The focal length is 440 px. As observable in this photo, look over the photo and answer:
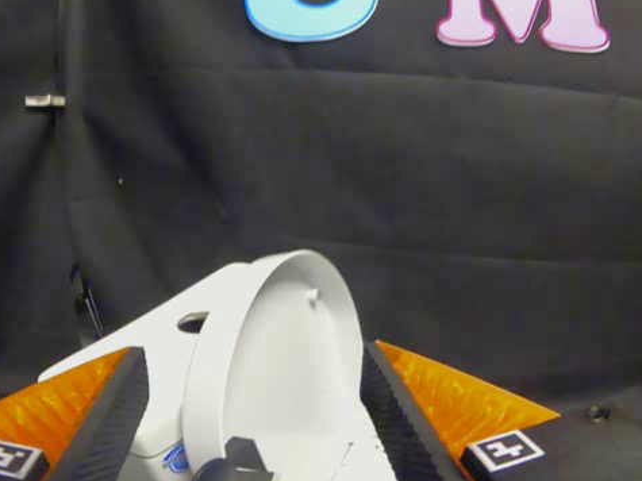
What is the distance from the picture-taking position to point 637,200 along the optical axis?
738 mm

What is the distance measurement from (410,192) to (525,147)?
9.65 inches

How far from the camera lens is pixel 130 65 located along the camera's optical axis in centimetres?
88.3

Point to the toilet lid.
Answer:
[280, 346]

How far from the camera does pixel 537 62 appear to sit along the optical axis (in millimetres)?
702

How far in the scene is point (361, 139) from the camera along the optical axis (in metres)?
0.82

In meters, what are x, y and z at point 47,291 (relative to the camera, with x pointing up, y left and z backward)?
(-0.187, 0.716, -1.025)

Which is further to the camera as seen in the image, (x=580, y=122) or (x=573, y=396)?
(x=573, y=396)

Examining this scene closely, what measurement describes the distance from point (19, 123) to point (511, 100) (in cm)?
108.1

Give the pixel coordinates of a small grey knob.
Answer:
[231,478]

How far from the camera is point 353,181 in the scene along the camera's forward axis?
85.7cm

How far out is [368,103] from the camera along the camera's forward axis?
79.7cm

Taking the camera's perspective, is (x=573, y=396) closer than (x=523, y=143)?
No

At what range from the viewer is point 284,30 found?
779mm

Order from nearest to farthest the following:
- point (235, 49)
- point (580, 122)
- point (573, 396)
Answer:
point (580, 122) → point (235, 49) → point (573, 396)

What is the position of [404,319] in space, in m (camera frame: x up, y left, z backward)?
(-0.198, -0.182, -0.934)

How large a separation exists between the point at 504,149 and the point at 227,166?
55.8 centimetres

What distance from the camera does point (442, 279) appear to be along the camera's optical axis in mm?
883

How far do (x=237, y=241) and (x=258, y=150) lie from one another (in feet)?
0.77
